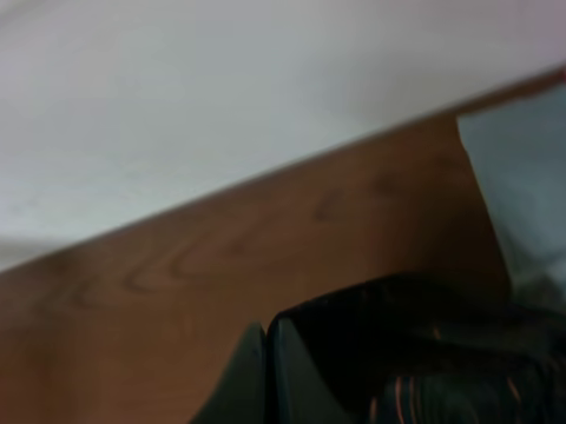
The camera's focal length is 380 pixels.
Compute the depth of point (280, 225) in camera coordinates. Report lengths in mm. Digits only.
546
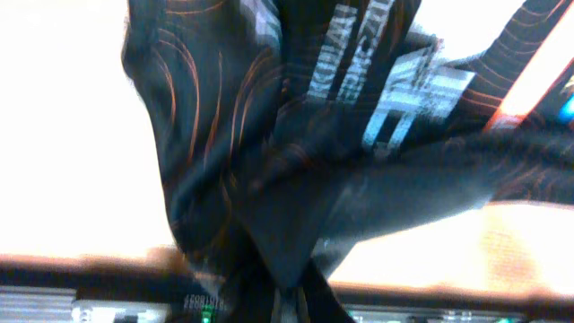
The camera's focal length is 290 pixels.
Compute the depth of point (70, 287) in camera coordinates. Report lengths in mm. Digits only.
238
